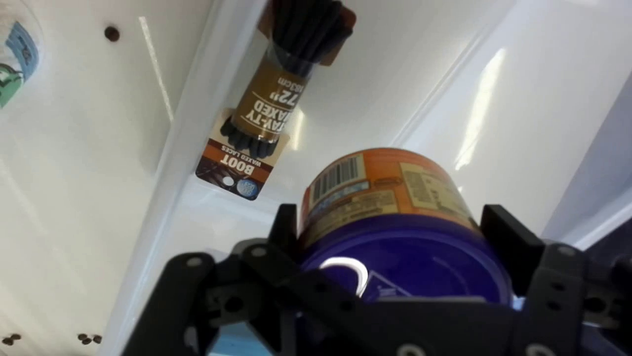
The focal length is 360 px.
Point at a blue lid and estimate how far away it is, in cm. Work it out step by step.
Pixel: (403, 230)
Edges: (306, 255), (497, 260)
Size in the image = sqrt((497 - 306)**2 + (260 - 255)**2) = 191 px
True size ~ 6.9 cm
Distance from the camera = focal length * true size / size in the image = 360 * 6.9 / 191 = 13.0 cm
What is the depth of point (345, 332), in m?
0.075
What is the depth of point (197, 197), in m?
0.293
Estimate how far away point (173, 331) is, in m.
0.082
